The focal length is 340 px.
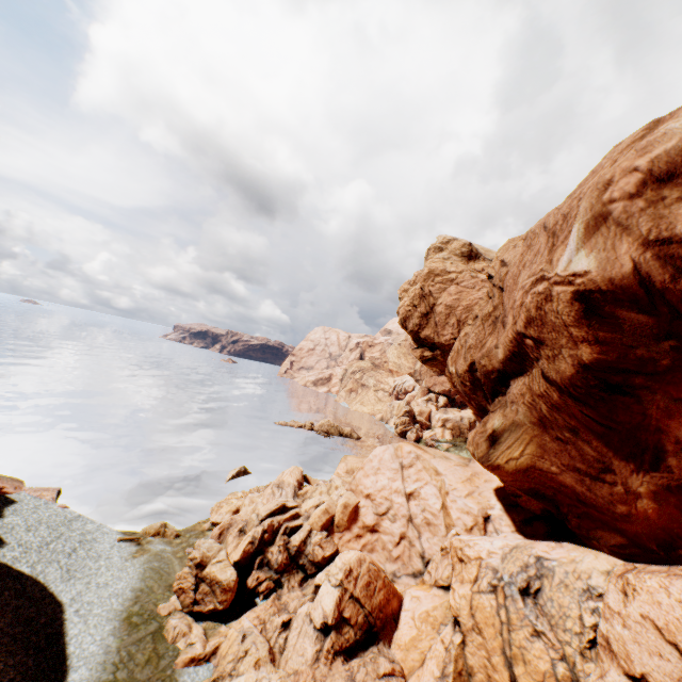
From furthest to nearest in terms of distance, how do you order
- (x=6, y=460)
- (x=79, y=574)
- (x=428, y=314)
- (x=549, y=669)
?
(x=428, y=314) → (x=6, y=460) → (x=79, y=574) → (x=549, y=669)

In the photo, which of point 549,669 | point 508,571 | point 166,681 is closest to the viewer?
point 549,669

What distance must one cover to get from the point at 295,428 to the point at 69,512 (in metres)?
41.9

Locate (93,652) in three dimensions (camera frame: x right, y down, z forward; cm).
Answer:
(-1057, 1330, 1455)

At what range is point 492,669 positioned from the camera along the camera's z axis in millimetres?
12703

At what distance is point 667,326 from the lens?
901cm

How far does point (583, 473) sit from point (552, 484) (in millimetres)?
1316

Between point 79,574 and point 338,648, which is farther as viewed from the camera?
point 79,574

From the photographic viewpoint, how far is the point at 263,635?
1622 cm

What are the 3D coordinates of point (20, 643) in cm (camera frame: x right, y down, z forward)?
(-1301, 1227, 1385)

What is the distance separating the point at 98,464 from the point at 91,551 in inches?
635

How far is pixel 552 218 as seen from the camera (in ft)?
42.5

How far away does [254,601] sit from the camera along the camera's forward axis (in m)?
19.6

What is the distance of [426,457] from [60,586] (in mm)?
20762

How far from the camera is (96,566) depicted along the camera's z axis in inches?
768

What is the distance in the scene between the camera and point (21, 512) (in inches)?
896

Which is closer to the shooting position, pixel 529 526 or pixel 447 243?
pixel 529 526

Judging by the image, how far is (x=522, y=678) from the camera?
457 inches

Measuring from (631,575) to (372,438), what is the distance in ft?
205

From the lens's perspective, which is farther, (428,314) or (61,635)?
(428,314)

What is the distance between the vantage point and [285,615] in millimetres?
17250

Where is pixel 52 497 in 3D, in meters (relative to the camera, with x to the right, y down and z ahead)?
(-22.40, 12.13, 26.50)

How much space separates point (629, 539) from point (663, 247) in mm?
9680
